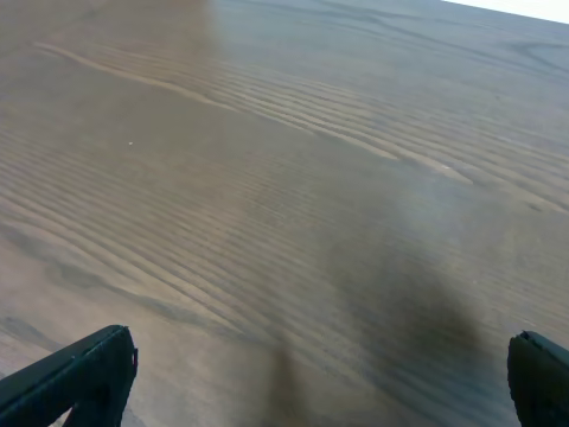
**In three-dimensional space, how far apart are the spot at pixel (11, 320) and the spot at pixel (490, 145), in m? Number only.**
0.369

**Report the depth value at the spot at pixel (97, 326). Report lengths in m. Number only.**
0.238

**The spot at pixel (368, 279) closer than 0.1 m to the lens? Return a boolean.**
false

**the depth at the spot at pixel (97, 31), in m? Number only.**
0.491

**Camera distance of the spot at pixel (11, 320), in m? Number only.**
0.245

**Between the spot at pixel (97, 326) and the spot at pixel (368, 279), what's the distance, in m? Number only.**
0.165

